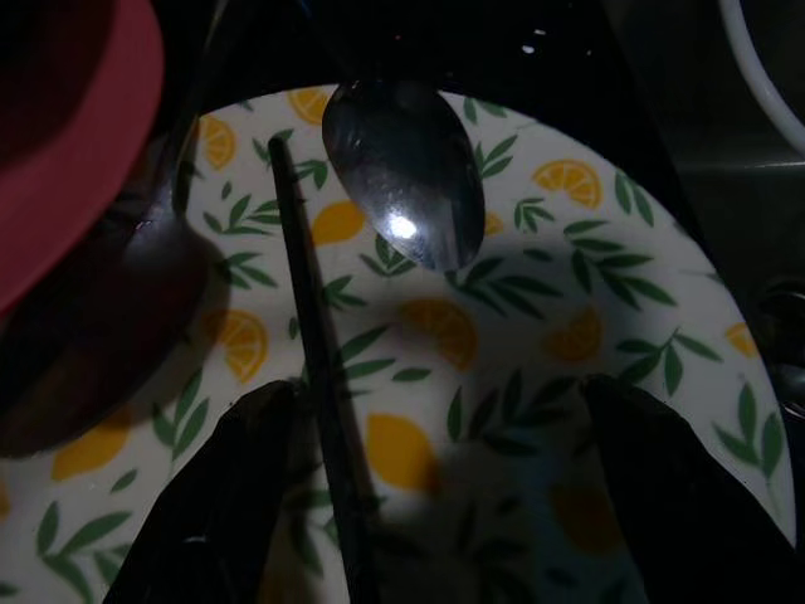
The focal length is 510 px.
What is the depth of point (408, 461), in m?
0.11
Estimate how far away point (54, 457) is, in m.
0.11
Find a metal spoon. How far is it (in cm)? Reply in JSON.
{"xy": [403, 170], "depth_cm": 13.6}
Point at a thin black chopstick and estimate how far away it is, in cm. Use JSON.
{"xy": [328, 418], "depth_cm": 10.2}
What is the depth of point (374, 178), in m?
0.14
